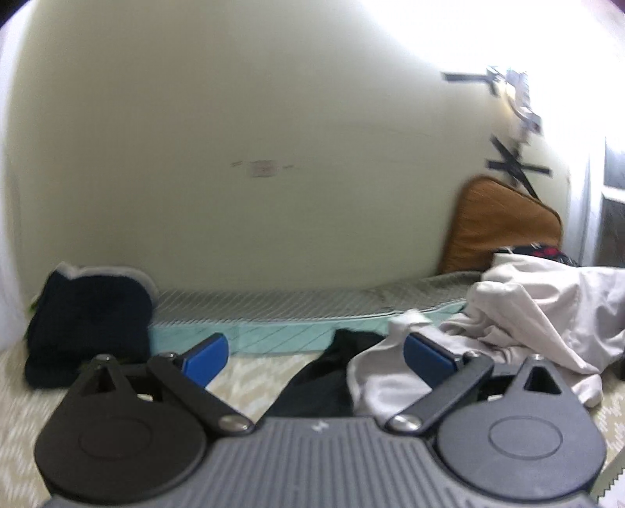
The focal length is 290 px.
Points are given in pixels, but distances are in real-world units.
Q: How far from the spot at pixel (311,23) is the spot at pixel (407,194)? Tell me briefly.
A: Somewhere around 34.2 centimetres.
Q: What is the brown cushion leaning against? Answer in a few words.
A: The wall.
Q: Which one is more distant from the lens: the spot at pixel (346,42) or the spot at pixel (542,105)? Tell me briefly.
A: That would be the spot at pixel (542,105).
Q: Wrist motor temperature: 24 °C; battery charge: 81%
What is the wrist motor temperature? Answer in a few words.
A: 24 °C
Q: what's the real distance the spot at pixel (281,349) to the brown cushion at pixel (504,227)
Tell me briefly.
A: Around 52.3 centimetres.
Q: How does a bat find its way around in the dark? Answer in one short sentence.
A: Many bats make high-pitched calls and listen for the echoes.
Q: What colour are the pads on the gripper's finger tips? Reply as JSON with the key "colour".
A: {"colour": "blue"}
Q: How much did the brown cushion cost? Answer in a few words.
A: Can't tell from the photo.
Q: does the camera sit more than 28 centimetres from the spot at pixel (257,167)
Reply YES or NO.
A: YES
